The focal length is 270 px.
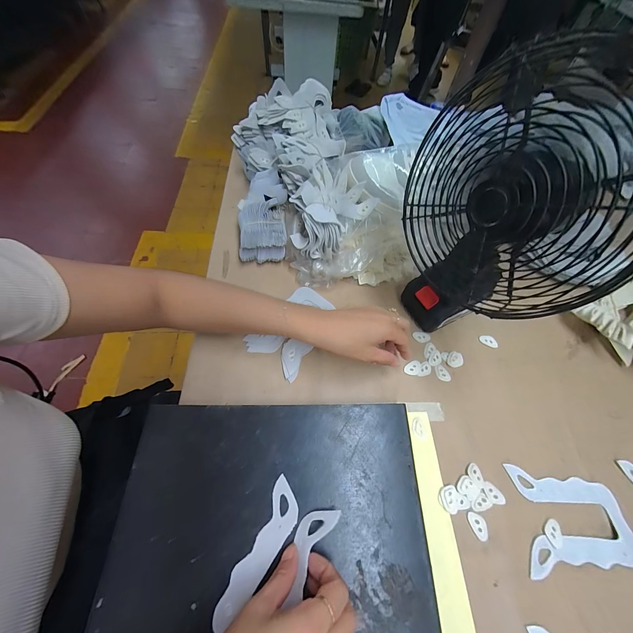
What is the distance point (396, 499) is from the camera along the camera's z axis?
0.284 meters

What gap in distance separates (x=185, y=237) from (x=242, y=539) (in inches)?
57.60

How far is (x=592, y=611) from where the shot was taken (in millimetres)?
268

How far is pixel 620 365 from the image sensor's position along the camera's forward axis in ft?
1.322

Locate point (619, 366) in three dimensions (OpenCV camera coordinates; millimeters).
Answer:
(451, 74, 401)

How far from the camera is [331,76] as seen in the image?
1.749 m

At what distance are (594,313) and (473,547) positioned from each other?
1.157 feet

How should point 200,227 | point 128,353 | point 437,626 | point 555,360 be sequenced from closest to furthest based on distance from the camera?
point 437,626 < point 555,360 < point 128,353 < point 200,227

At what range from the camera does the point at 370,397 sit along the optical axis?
35.8 cm

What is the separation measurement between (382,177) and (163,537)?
52.5 cm

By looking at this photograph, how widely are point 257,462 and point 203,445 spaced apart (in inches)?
2.49

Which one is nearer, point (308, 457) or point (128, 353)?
point (308, 457)

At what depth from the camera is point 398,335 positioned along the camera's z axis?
0.316 meters

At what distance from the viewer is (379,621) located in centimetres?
24.0

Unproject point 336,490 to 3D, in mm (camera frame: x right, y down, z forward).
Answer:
(21, 185, 286)

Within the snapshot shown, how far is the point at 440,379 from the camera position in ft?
1.231

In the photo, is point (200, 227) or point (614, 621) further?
point (200, 227)

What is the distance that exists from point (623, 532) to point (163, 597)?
47.4cm

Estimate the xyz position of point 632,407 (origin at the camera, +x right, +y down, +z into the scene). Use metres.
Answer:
(0.434, 0.125, 0.370)

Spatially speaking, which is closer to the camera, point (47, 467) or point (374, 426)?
point (47, 467)

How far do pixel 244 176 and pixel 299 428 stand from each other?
0.493 metres

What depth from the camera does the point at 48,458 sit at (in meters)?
0.220

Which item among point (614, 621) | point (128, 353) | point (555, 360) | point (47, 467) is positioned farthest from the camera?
point (128, 353)
